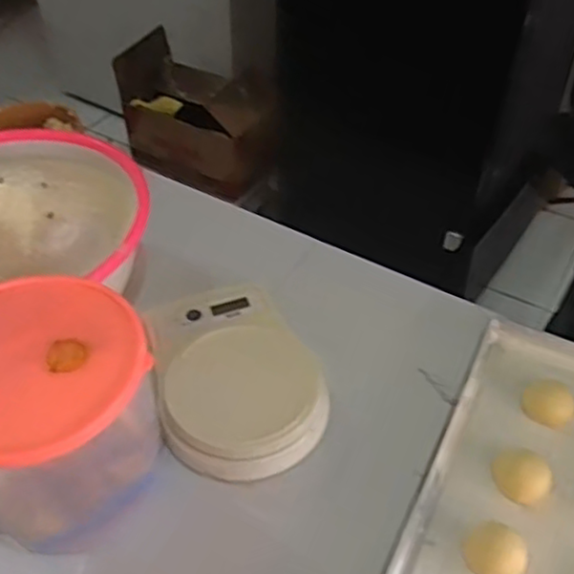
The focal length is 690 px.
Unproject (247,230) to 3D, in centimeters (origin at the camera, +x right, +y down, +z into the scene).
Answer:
(-4.0, -5.8, 71.0)

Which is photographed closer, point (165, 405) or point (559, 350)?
point (165, 405)

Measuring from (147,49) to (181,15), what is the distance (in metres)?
0.144

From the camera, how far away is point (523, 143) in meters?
1.368

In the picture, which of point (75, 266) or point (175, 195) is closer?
point (75, 266)

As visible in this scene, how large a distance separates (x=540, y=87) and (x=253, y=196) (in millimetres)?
784

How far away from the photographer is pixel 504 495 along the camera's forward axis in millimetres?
533

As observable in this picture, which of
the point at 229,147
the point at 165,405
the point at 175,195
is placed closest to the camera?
the point at 165,405

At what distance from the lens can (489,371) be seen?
0.608 m

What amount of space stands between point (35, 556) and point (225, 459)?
0.151m

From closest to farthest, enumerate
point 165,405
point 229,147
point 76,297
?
1. point 76,297
2. point 165,405
3. point 229,147

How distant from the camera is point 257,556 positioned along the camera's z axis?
52.5 centimetres

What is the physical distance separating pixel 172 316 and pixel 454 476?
28.0cm

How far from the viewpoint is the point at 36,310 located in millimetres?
469

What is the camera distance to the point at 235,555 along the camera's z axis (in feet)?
1.729

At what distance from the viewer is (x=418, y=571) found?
1.631 feet

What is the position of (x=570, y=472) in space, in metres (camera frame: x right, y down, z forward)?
(0.224, 0.146, 0.552)

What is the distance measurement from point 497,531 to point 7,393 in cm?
35.5

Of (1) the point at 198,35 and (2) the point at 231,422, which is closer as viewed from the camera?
(2) the point at 231,422

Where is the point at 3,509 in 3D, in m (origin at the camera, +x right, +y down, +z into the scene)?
(-0.190, 0.149, 0.461)

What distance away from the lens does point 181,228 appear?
69.3 cm

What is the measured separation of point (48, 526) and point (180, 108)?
4.838 ft

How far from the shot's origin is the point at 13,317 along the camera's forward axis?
0.470 m
